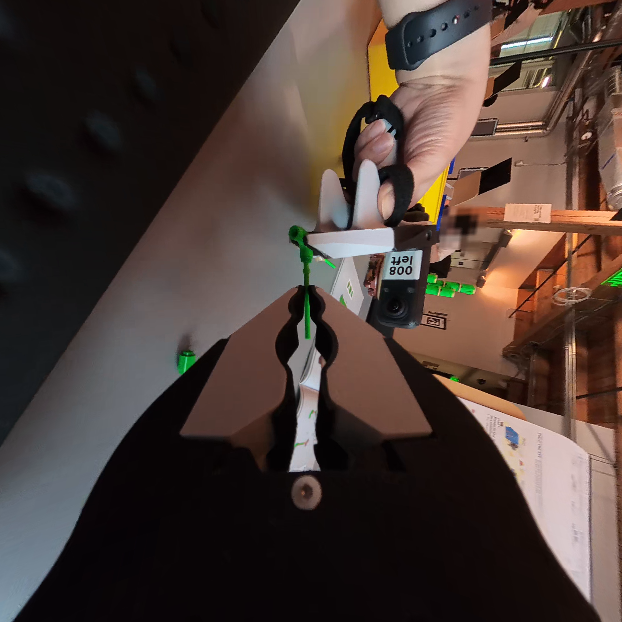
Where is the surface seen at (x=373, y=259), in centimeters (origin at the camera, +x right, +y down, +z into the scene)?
(11.9, -9.8, 49.9)

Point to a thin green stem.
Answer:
[306, 303]

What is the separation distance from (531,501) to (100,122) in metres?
0.694

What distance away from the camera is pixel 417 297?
257mm

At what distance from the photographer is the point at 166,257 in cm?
11.7

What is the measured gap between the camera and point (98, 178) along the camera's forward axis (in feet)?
0.235

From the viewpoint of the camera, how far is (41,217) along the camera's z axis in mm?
63

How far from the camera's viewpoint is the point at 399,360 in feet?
0.282

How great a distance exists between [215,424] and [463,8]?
0.258 m

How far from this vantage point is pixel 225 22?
0.098m

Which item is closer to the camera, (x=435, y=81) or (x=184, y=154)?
(x=184, y=154)

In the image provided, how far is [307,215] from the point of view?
232 millimetres

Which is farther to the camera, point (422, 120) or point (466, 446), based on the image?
point (422, 120)

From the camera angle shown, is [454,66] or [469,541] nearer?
[469,541]

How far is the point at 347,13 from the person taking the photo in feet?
0.743

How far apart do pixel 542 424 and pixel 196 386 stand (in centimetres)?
515.3

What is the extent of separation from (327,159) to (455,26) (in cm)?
11.8

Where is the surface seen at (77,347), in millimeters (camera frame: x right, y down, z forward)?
(-83, 13, 93)
